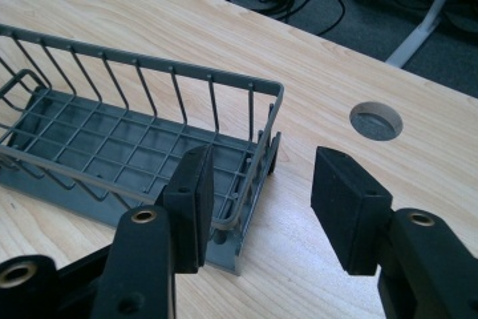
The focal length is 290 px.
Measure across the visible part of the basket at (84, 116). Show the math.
Actual size ≈ 13.1 cm
Edges: (91, 218), (128, 52)
Size in pixels = √((128 - 91)² + (218 - 52)²) = 170 px
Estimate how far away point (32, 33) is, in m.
0.21
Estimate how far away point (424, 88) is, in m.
0.30
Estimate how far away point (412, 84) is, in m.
0.31
